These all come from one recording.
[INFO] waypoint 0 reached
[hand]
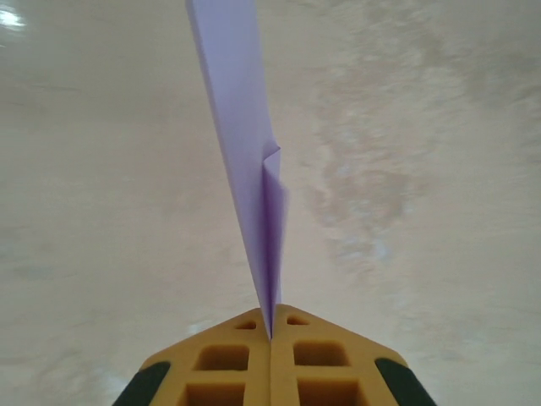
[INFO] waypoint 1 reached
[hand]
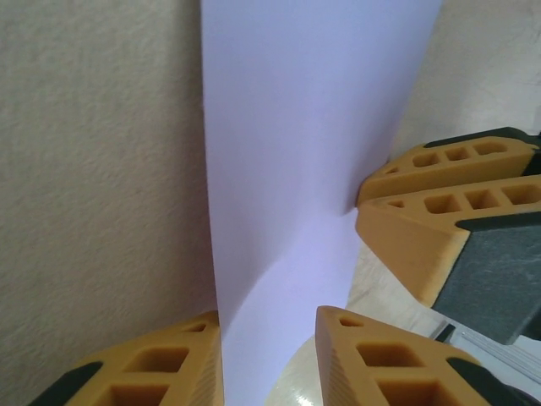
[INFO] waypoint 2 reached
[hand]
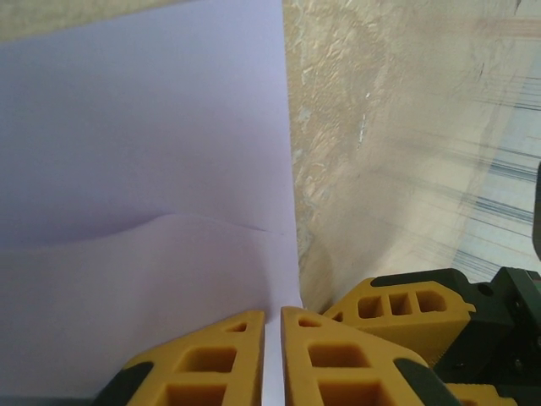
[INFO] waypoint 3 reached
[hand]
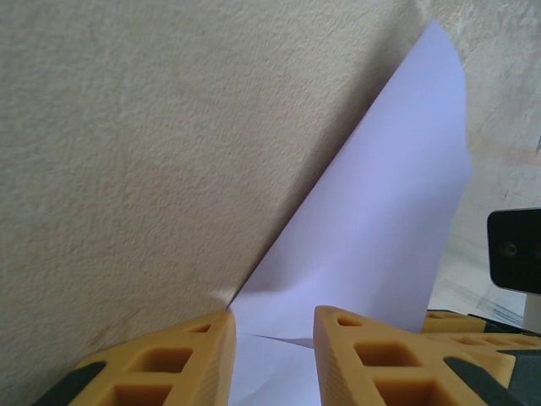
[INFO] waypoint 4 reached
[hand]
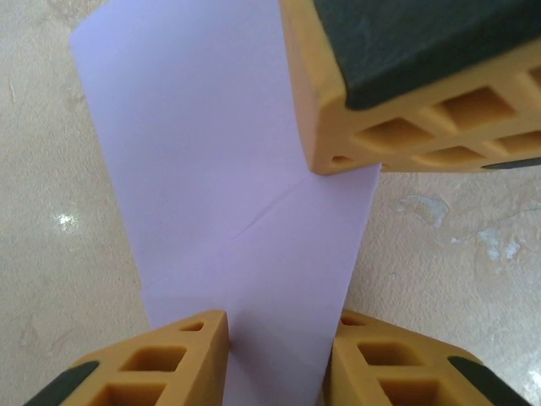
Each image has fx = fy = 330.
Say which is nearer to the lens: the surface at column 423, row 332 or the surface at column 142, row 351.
surface at column 142, row 351

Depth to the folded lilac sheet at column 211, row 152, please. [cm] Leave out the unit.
11.1

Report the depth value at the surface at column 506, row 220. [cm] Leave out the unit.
9.6

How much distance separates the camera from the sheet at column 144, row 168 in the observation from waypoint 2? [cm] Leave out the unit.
5.3

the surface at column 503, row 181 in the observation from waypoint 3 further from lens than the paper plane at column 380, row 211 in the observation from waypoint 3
Yep.

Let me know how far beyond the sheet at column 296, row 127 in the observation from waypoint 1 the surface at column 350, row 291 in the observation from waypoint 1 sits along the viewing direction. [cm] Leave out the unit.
8.1

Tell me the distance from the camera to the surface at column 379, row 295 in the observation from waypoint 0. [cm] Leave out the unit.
27.2

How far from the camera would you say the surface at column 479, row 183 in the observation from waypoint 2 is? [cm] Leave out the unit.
51.1

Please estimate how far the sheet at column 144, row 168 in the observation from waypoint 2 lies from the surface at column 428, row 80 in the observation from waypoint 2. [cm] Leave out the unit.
14.3

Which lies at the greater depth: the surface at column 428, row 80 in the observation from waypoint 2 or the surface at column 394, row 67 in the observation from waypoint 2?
surface at column 428, row 80 in the observation from waypoint 2

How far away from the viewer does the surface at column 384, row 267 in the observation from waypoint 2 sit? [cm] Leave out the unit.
20.6

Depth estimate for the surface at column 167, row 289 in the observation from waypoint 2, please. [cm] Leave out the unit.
6.7

